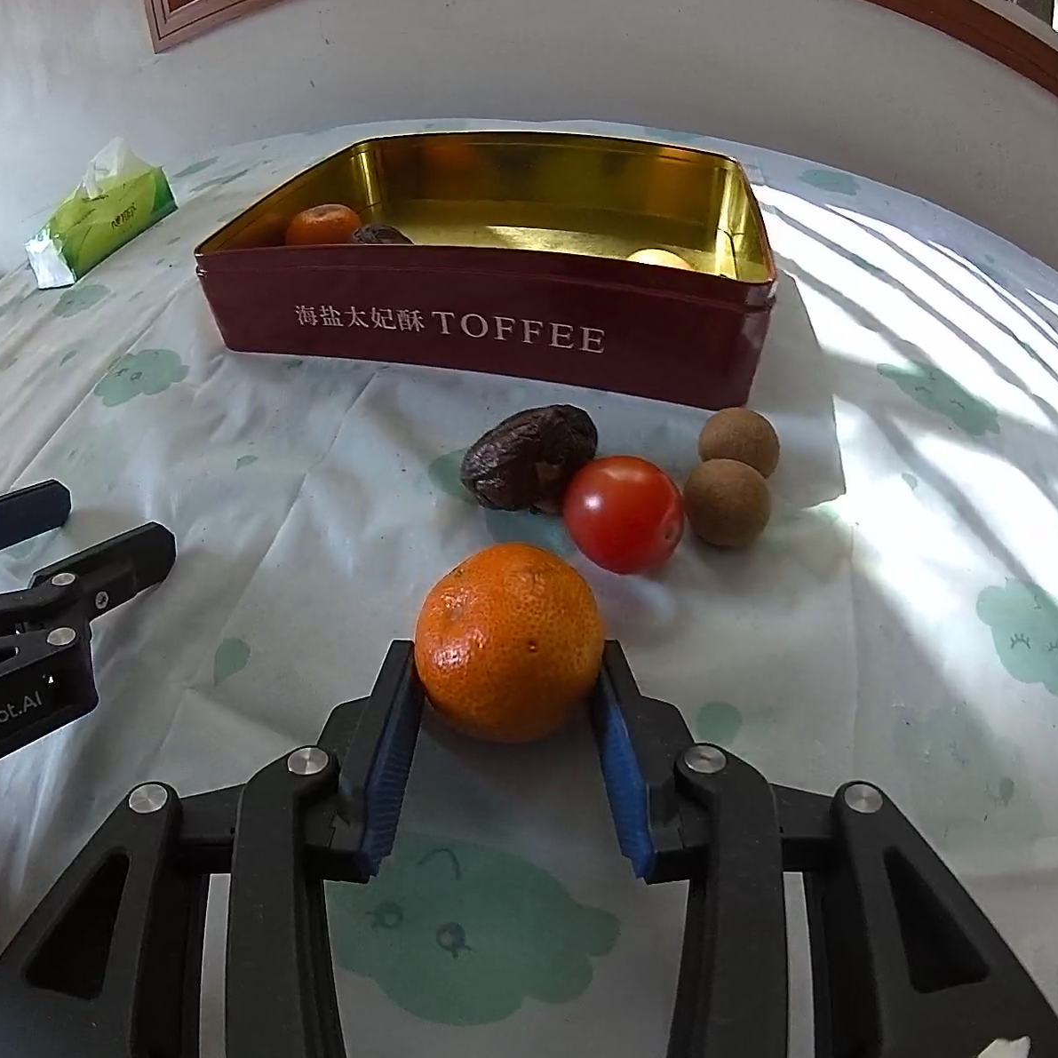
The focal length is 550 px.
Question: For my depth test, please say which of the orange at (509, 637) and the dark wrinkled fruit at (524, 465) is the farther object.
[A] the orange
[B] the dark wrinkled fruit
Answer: B

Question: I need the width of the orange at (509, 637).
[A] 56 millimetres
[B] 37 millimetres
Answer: B

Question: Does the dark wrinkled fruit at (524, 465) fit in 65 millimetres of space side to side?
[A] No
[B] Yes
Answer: B

